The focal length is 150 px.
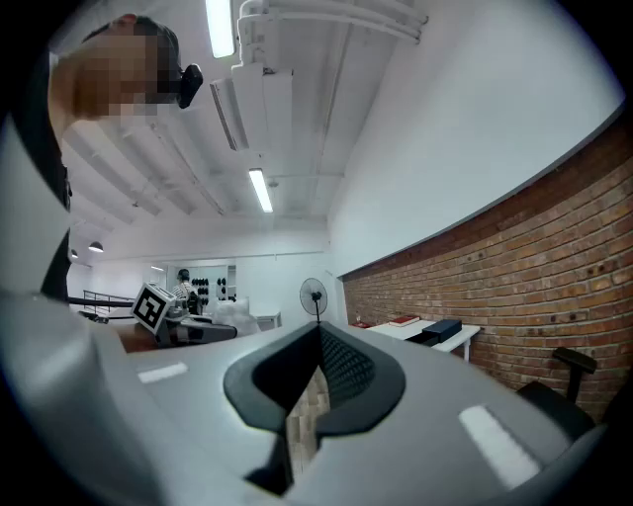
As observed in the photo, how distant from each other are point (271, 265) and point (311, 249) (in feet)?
3.542

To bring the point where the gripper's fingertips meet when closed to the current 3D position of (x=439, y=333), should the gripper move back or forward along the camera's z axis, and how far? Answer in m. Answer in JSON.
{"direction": "forward", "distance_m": 0.537}

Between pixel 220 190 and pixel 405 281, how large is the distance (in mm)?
3851

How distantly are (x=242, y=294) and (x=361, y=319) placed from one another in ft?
9.141

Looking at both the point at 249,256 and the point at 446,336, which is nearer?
the point at 446,336

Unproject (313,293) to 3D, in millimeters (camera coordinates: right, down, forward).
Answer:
(-139, 924, 3148)

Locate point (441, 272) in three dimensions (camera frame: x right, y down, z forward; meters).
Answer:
(0.944, 0.170, 0.958)

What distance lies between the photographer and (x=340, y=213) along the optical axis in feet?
9.442

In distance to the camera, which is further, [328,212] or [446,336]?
[328,212]

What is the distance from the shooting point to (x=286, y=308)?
3.361 meters

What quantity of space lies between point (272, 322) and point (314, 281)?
1.304 metres

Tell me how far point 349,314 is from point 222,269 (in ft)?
15.133

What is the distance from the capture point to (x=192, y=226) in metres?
3.660

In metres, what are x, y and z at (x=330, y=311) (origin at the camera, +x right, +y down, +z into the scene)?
(0.274, 1.483, 3.430)

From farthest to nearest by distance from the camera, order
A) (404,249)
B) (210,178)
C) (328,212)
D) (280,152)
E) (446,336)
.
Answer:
1. (328,212)
2. (210,178)
3. (280,152)
4. (404,249)
5. (446,336)

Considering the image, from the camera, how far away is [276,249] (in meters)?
3.732

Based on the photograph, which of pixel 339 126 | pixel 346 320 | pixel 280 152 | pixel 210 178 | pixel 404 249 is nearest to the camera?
pixel 404 249

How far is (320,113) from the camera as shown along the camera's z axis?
153.3 centimetres

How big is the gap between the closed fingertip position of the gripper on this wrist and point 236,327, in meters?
0.239

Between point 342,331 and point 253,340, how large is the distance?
5.5 cm

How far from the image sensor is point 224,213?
3756 mm

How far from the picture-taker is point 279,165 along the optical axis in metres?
2.373

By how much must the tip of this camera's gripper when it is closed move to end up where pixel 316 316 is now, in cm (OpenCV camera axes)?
(-4.6, 137.5, 293.3)

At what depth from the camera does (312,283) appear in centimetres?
323.3

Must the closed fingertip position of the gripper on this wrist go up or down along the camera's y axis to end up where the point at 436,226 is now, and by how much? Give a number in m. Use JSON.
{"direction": "up", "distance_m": 0.213}

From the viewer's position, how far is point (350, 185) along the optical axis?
224.9 centimetres

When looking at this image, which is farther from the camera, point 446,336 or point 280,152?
point 280,152
